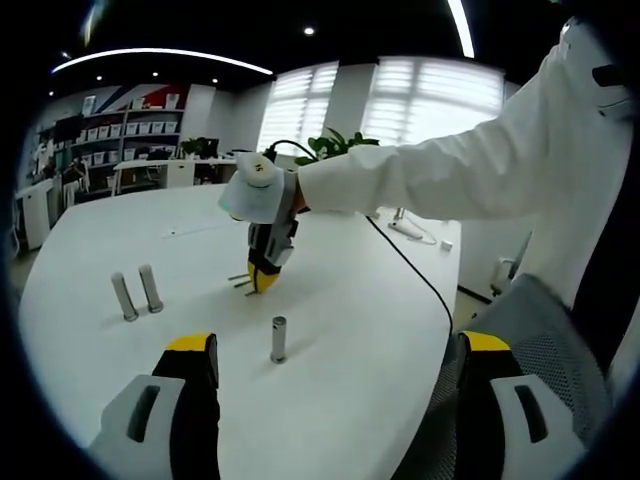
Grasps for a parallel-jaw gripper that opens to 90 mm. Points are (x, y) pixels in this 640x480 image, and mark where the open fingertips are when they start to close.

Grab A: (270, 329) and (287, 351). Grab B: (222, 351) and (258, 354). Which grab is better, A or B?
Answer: A

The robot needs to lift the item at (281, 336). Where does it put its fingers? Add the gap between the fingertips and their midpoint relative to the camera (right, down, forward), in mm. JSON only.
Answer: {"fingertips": [[261, 337], [295, 341]], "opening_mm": 36, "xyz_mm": [-58, 100, 198]}

